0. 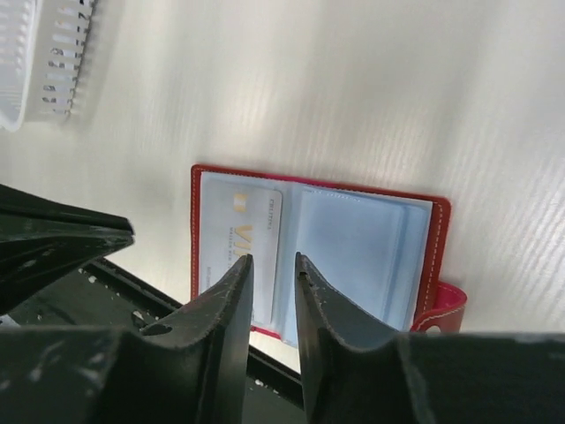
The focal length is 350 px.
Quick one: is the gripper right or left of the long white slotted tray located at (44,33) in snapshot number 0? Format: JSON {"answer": "right"}
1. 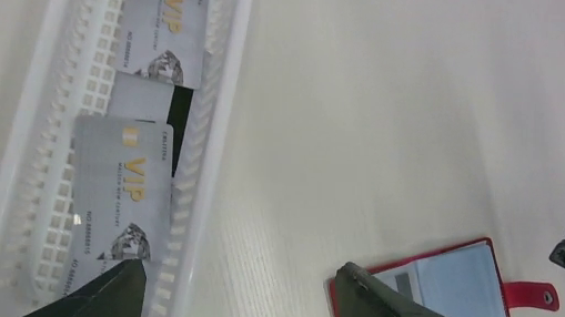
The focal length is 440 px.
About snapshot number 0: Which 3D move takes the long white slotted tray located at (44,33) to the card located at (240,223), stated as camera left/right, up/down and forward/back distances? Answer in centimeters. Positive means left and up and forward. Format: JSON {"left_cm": -14, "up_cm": -13, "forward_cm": -2}
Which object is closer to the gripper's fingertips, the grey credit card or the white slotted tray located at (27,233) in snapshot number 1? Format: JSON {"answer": "white slotted tray"}
